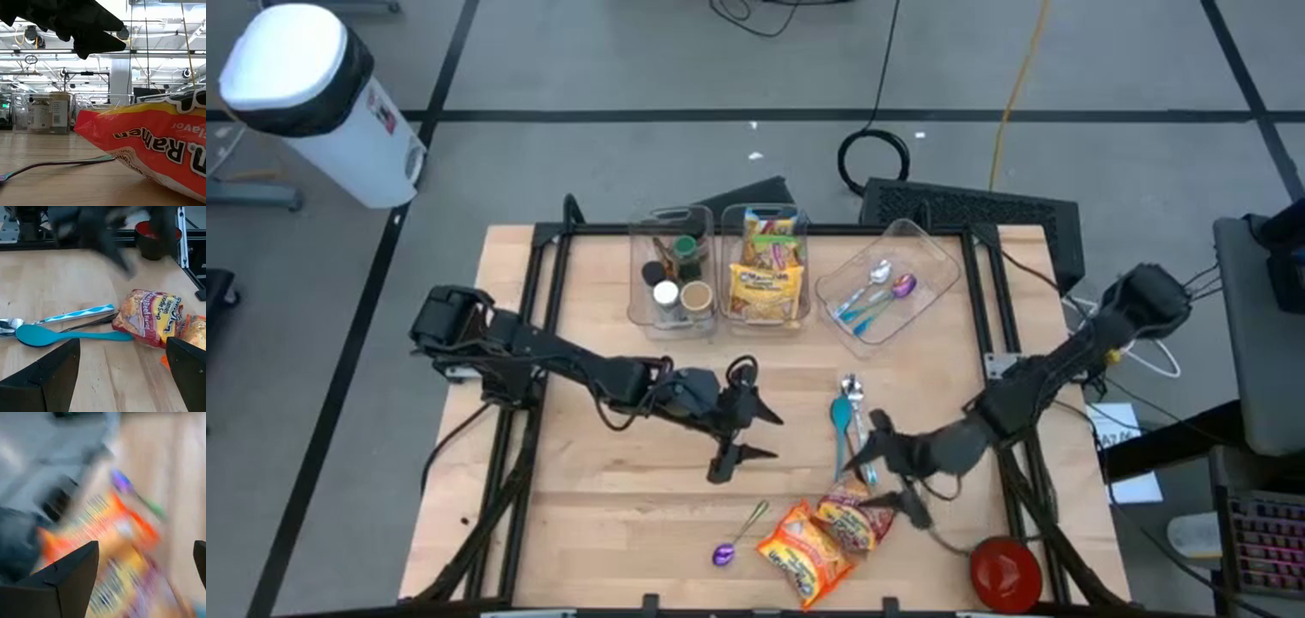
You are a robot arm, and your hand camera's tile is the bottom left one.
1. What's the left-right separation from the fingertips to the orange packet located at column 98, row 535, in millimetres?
left: 47
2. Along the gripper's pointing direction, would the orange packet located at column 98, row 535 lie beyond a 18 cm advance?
Nope
